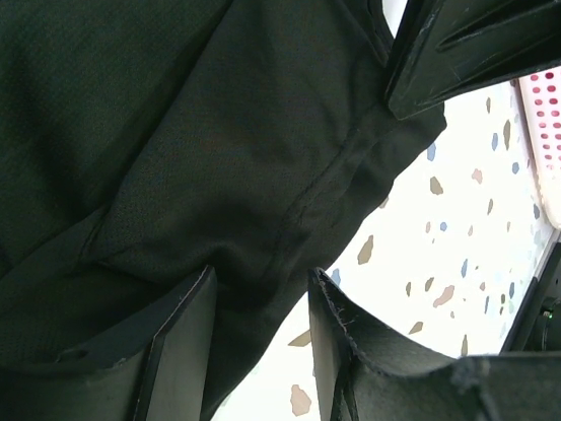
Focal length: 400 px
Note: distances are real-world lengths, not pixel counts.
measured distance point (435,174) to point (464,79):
113 mm
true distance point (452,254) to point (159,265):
232 mm
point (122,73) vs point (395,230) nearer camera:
point (122,73)
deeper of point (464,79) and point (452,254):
point (452,254)
